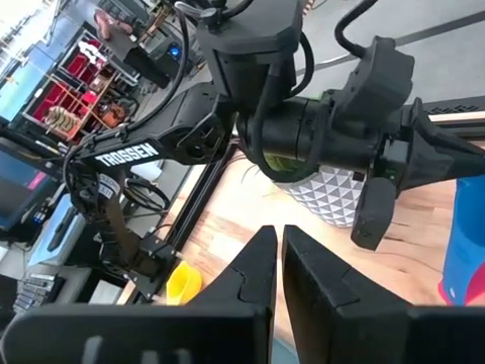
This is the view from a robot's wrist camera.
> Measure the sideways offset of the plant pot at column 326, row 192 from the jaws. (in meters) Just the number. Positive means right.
0.087
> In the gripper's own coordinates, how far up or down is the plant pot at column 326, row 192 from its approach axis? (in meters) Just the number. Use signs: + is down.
0.097
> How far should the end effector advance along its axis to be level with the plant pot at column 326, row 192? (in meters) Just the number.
0.286
